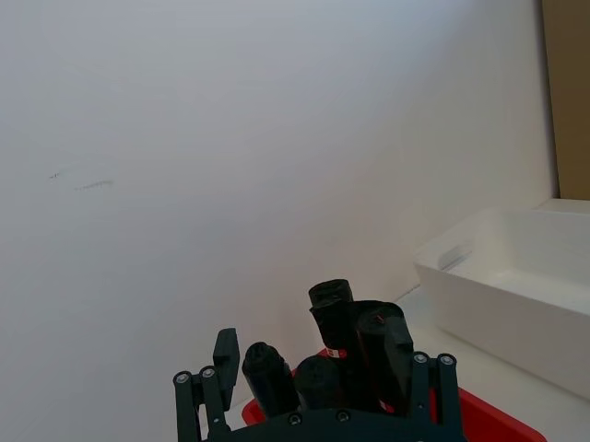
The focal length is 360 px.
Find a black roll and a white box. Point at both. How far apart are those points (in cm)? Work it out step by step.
Black roll: pixel (267, 372), depth ≈ 32.2 cm
White box: pixel (504, 276), depth ≈ 58.3 cm
Gap in the image plane ≈ 36.4 cm
Depth gap = 58.3 − 32.2 = 26.1 cm
Straight-line distance = √(gap in the image plane² + depth gap²) = √(36.4² + 26.1²) = 44.8 cm
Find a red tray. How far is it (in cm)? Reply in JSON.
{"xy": [486, 424], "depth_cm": 30.7}
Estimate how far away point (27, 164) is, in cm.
38.6
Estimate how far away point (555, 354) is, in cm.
35.8
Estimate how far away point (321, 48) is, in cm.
53.2
